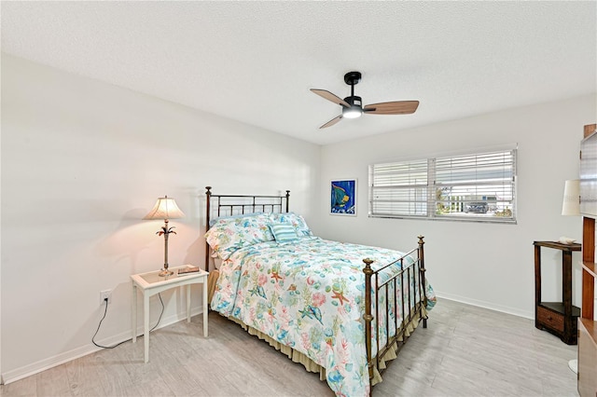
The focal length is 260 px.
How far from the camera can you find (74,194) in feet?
7.39

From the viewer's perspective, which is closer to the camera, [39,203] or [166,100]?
[39,203]

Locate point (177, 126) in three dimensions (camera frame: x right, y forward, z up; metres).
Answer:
(-1.36, 2.94, 0.81)

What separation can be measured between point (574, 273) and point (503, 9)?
9.11 ft

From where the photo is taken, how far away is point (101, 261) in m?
2.40

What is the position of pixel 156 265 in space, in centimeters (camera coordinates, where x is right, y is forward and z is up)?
(-150, 276, -70)

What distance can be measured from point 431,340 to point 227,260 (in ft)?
7.06

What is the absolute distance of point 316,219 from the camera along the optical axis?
16.1 feet

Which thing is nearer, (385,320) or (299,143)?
(385,320)

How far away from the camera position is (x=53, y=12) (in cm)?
155

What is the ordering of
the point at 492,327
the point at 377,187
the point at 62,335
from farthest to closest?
1. the point at 377,187
2. the point at 492,327
3. the point at 62,335

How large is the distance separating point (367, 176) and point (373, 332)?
2.89m

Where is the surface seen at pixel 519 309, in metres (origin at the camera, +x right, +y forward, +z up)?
(2.54, 3.02, -1.29)

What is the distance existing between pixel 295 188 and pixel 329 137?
1.04 m

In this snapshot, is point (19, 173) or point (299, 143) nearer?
point (19, 173)

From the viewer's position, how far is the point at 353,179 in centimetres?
451

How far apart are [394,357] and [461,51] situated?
237cm

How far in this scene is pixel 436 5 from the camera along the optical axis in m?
1.48

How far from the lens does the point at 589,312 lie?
66.6 inches

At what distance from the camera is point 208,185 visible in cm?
321

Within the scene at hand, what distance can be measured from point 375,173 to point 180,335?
11.3 feet

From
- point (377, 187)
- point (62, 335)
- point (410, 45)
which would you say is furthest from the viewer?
point (377, 187)

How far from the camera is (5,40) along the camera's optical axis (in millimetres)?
1820
